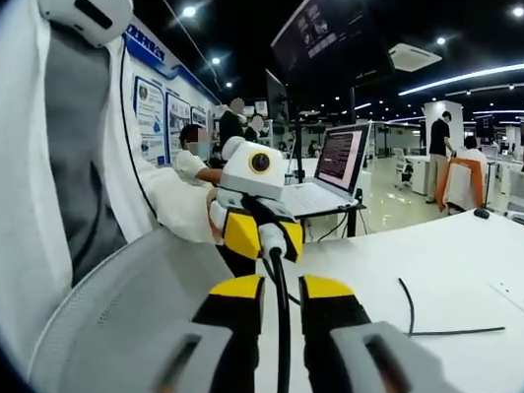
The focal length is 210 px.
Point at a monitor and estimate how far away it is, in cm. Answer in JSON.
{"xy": [340, 161], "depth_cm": 70.3}
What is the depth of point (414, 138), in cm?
455.0
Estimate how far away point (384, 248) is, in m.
0.58
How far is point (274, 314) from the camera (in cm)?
36.5
